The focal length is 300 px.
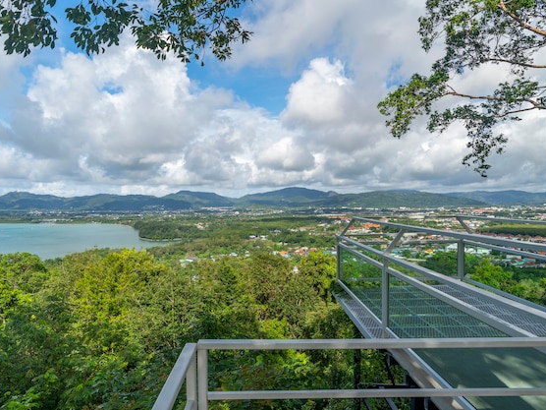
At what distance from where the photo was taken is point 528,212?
21.1 ft

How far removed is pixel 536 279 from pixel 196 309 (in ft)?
34.7

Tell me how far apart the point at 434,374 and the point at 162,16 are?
3948 mm

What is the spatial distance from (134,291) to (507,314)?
1857 cm

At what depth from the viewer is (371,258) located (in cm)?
336

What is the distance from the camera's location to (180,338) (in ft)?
29.2

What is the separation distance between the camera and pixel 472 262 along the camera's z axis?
356 centimetres

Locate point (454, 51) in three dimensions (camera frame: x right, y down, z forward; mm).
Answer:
(3992, -3383, 6769)

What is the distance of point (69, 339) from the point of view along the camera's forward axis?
5091 mm

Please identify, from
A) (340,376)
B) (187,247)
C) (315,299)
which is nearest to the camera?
(340,376)

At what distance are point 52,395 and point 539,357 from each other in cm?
588

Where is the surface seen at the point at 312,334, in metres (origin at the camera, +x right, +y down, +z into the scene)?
(2.17, 7.18, 16.60)

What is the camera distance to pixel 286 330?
18.0 metres

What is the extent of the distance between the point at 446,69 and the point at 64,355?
941 centimetres

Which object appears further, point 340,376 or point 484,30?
point 340,376

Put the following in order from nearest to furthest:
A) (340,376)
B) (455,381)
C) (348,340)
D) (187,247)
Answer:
1. (348,340)
2. (455,381)
3. (340,376)
4. (187,247)

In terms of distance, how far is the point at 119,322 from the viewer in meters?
11.2

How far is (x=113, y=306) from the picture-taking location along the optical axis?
1610 centimetres

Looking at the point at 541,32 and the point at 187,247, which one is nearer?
the point at 541,32

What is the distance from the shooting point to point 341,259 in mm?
5082

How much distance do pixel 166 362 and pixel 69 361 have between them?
1518 millimetres

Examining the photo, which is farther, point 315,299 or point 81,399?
point 315,299

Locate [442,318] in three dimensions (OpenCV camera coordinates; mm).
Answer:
(1151, 771, 2084)
